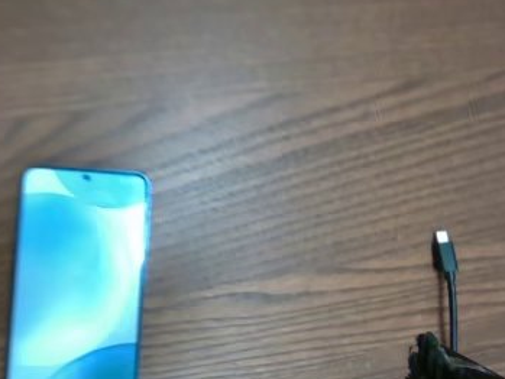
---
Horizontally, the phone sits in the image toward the left.
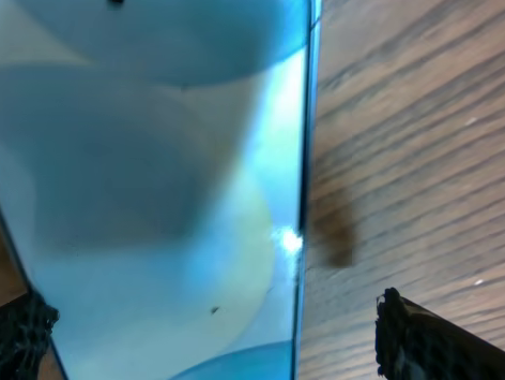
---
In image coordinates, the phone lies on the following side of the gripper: left.
